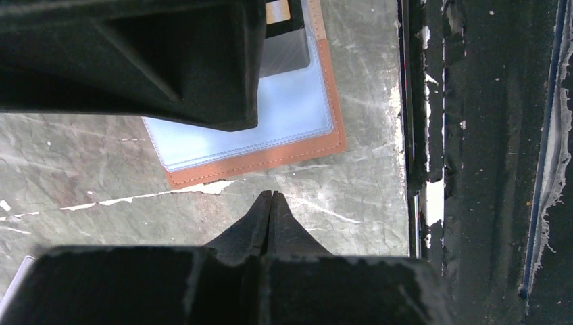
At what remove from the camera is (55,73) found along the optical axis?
6.6 centimetres

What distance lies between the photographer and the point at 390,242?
18.6cm

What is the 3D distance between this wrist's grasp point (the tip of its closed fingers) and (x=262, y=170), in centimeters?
2.7

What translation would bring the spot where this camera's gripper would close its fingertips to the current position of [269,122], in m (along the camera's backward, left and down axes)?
(-0.010, 0.003, -0.040)

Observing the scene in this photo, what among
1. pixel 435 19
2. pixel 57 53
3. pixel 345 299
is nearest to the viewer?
pixel 345 299

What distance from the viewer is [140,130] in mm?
167

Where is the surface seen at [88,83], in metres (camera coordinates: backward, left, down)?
(-0.071, 0.049, -0.020)

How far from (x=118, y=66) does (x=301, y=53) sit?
0.096 metres

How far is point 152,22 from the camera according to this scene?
0.198ft

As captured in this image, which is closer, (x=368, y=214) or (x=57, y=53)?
(x=57, y=53)

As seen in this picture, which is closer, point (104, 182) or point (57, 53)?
point (57, 53)

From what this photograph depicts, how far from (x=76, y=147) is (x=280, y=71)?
130 millimetres

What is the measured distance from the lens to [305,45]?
14.4cm

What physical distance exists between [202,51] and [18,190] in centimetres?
19.4

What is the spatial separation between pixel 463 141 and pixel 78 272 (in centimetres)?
17.7

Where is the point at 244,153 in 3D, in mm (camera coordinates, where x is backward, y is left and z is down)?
(-168, 23, -6)

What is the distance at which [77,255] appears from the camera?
0.033m

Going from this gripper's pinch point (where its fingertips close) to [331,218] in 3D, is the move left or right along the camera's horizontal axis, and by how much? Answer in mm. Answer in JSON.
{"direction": "right", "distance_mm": 34}

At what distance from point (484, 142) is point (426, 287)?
160 millimetres

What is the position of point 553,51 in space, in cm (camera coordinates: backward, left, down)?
(-14.1, -13.0, -5.5)

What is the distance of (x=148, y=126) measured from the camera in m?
0.164

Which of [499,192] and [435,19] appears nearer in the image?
[435,19]

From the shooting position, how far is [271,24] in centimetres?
13.2

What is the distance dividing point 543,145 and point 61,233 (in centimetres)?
29.9

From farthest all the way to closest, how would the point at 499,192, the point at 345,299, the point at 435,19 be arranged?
the point at 499,192 → the point at 435,19 → the point at 345,299

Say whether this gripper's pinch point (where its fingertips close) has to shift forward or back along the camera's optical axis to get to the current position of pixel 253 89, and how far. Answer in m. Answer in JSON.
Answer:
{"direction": "back", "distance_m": 0.058}

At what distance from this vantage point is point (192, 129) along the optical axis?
163 millimetres
